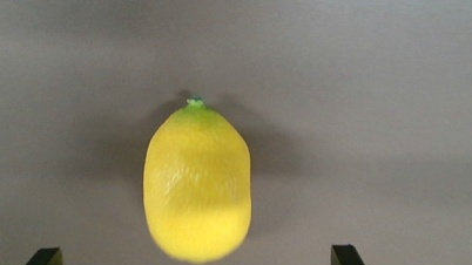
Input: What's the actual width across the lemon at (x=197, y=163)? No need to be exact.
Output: 0.06 m
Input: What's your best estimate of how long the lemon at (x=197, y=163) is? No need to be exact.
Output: 0.09 m
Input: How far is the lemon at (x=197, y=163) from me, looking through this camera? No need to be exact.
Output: 0.23 m
